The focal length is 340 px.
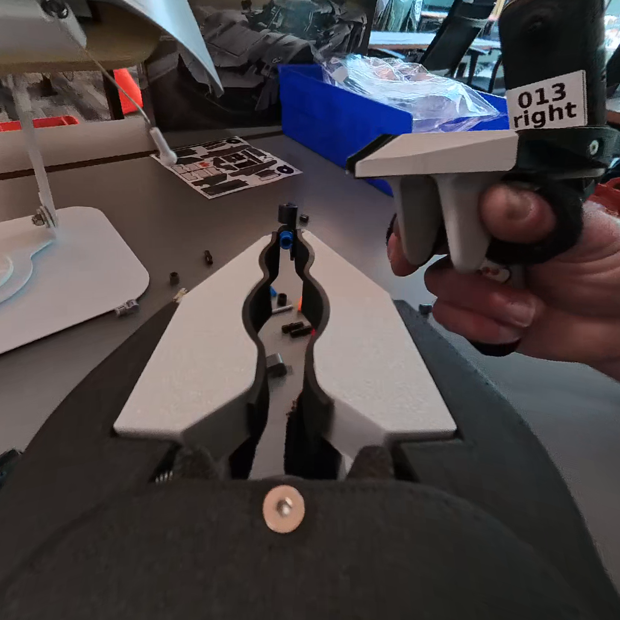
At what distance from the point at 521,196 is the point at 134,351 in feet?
0.49

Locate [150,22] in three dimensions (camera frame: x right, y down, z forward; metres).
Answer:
(-0.097, -0.175, 0.182)

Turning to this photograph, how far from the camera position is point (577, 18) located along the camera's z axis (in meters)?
0.17

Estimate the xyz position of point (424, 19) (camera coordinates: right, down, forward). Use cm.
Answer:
(157.2, -404.3, 441.7)

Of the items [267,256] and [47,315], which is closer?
[267,256]

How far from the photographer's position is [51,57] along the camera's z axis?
16.4 centimetres

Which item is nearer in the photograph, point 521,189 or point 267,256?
point 267,256

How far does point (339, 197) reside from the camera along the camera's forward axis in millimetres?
416

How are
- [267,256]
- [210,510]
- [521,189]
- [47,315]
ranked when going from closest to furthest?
[210,510]
[267,256]
[521,189]
[47,315]

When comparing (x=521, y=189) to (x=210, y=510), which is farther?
(x=521, y=189)

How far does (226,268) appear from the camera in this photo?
106 mm

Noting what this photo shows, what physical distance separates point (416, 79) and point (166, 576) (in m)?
0.62

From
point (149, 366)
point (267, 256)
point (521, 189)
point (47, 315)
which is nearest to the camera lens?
point (149, 366)

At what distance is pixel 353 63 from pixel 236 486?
59.2 centimetres

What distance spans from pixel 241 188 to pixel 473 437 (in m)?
0.39

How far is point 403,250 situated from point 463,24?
2444 mm

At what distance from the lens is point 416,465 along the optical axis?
6.3cm

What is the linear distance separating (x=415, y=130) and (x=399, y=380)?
428mm

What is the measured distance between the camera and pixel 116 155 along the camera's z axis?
429 mm

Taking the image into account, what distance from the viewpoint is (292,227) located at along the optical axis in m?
0.13

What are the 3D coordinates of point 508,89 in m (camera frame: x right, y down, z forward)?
(0.120, -0.136, 0.203)

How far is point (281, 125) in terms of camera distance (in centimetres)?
59.6

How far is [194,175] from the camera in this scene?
0.41 meters
